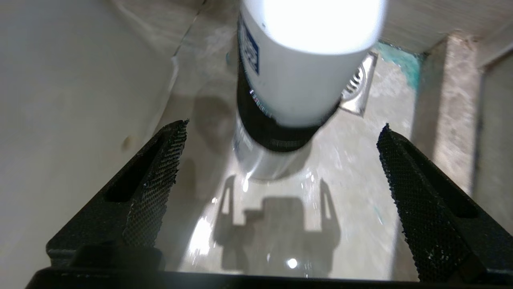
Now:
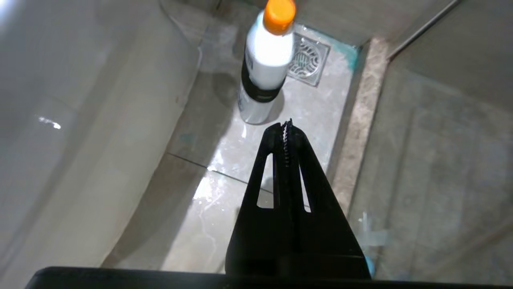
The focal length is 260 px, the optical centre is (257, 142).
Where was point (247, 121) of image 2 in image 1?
[250, 174]
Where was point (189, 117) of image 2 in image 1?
hidden
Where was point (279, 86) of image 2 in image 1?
[323, 117]
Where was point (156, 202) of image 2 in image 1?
out of view
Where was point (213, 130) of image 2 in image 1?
[193, 191]
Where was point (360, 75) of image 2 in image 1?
[438, 94]
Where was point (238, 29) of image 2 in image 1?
[236, 31]
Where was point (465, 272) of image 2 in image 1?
out of view
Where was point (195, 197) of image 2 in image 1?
out of view
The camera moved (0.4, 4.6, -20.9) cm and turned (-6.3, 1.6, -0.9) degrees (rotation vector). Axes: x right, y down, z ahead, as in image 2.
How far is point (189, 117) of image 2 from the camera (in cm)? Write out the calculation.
Match in image 1: hidden, so can't triangulate
Depth by eye ≈ 51.1 cm
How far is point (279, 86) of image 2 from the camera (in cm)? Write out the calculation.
Match in image 1: (323, 117)
Lens distortion: small
Corrected for the turn = (323, 117) rotated by (6.3, -1.6, 0.9) degrees = (317, 89)
Parallax in x = 317 - 279 = 38 px
Pixels from centre = 317 - 257 = 60 px
Depth = (focal length * move right - pixels from centre * move ahead) / parallax = (260 * 0.4 - 60 * (-20.9)) / 38 = (104 - (-1254)) / 38 = 1358 / 38 = 35.7 cm
